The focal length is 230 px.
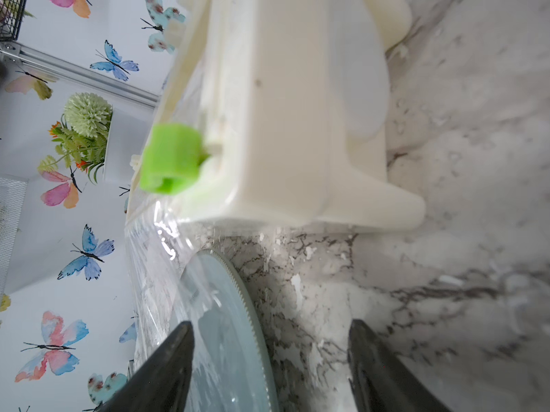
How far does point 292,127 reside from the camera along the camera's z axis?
4.3 cm

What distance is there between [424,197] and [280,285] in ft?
0.301

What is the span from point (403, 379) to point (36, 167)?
835 millimetres

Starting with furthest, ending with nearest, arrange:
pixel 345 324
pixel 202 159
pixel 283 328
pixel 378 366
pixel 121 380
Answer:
pixel 121 380 → pixel 283 328 → pixel 345 324 → pixel 378 366 → pixel 202 159

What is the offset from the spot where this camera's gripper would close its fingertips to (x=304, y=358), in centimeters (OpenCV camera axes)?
(1.9, 2.4, 2.6)

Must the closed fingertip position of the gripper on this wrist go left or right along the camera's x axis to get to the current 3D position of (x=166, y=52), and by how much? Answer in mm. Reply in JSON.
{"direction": "left", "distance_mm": 261}

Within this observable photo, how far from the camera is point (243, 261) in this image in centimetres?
18.6

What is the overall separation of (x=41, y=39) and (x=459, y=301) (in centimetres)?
86.1

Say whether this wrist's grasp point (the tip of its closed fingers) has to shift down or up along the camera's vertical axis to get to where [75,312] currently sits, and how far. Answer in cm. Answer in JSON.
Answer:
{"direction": "down", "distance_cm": 21.2}

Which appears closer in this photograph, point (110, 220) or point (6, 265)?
point (6, 265)

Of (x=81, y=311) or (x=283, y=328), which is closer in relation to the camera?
(x=283, y=328)

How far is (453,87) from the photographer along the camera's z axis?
0.082 m

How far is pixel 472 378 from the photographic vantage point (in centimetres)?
7.0

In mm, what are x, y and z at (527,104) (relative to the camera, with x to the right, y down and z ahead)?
(70, -27, 67)

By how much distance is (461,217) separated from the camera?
76mm

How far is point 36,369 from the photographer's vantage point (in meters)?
0.534

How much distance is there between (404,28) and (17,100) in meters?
0.857

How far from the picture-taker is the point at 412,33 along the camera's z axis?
3.80 inches

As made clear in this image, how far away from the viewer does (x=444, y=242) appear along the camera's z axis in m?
0.079

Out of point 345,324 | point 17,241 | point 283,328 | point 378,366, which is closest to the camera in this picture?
point 378,366

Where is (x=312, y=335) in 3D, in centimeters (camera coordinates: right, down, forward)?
(1.9, 6.2, 11.9)

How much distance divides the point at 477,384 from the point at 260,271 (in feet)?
0.387

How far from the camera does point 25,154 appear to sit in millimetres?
555

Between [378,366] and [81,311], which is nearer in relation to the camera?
[378,366]

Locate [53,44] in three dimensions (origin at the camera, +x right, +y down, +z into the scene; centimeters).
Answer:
(-54.2, -36.7, 53.3)

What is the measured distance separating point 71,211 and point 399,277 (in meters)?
0.792

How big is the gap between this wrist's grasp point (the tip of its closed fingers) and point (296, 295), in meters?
0.040
